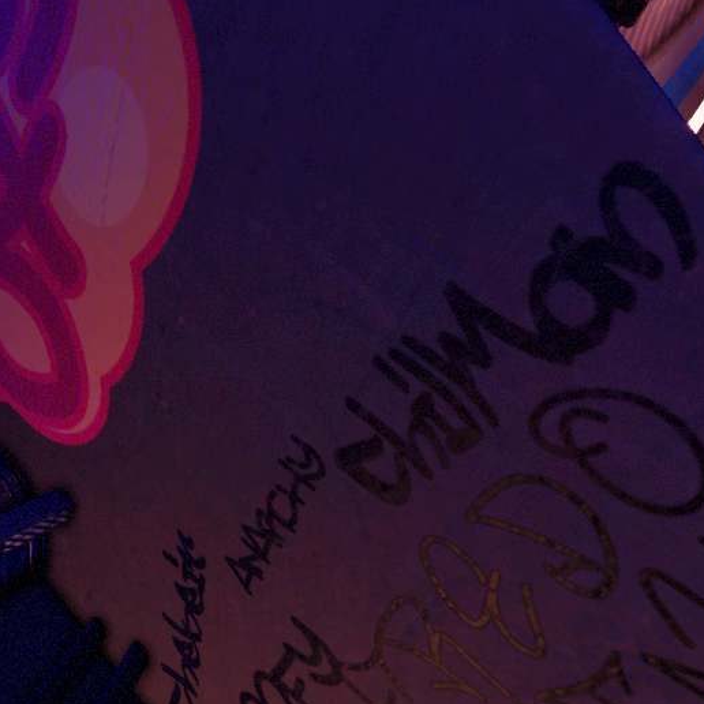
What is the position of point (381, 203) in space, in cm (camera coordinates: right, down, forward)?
(12, -62, 179)

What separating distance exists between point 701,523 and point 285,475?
1741 mm

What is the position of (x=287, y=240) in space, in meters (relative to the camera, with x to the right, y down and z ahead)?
(-0.31, -0.53, 2.04)

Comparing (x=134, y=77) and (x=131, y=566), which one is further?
(x=131, y=566)

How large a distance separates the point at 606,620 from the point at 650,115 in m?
1.80

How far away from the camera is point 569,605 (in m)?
1.77

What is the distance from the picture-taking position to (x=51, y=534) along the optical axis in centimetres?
367

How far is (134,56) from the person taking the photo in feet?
7.35

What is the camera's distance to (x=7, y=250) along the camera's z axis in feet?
10.4

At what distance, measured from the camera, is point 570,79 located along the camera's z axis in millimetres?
1411

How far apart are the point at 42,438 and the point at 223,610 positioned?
198cm

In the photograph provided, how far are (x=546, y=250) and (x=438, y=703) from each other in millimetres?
2162

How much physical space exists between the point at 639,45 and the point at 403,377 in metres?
22.3

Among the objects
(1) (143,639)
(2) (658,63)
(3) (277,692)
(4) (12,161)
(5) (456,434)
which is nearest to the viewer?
(5) (456,434)

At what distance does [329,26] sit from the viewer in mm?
1739

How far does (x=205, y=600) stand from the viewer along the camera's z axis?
9.40ft

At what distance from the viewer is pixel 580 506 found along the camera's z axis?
1676 millimetres

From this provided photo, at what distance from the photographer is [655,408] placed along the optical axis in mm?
1497

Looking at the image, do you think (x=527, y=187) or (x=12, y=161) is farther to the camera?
(x=12, y=161)

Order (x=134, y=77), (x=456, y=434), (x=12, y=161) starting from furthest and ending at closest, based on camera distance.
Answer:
(x=12, y=161) > (x=134, y=77) > (x=456, y=434)

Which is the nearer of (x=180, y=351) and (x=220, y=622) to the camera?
(x=180, y=351)

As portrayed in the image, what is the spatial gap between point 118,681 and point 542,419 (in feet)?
11.2

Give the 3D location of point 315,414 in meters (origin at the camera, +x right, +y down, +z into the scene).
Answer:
(-0.18, 0.30, 2.16)
